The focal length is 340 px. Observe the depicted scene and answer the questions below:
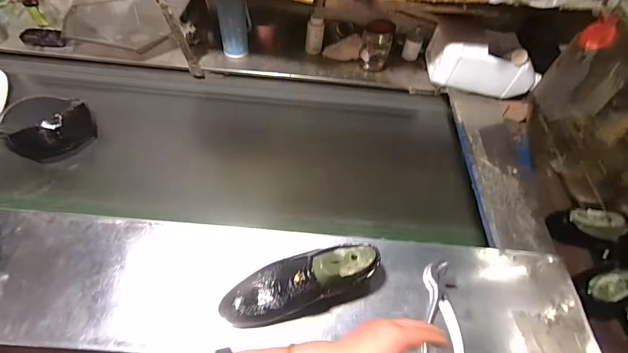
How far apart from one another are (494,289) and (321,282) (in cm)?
34.1

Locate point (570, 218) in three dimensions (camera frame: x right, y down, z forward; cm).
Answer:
(55.8, 9.1, 73.9)

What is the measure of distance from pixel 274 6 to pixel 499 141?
716mm

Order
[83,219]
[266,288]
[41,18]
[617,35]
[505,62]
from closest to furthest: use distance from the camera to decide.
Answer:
[266,288]
[83,219]
[617,35]
[505,62]
[41,18]

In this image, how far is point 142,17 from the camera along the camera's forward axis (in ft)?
3.347

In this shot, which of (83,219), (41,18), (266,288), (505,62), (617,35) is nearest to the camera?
(266,288)

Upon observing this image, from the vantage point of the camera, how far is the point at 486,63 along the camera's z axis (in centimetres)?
88.4

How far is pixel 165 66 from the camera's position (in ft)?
3.110

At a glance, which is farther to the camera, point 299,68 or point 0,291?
point 299,68

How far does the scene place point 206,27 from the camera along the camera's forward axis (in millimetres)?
963

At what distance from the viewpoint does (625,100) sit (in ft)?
2.261

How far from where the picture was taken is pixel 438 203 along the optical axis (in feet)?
2.488

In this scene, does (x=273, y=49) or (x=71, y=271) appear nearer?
(x=71, y=271)

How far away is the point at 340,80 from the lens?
0.964 m

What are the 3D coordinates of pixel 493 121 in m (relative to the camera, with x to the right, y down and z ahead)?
(0.484, -0.149, 0.917)

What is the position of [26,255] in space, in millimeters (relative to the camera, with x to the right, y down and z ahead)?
(-506, 139, 598)

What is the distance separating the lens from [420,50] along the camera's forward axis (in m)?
1.044

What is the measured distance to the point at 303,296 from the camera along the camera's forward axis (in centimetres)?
52.8

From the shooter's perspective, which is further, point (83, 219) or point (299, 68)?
point (299, 68)

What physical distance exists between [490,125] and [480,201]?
0.260 meters

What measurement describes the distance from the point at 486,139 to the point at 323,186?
435 mm

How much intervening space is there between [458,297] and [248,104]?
688 millimetres

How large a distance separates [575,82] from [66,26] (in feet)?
4.261
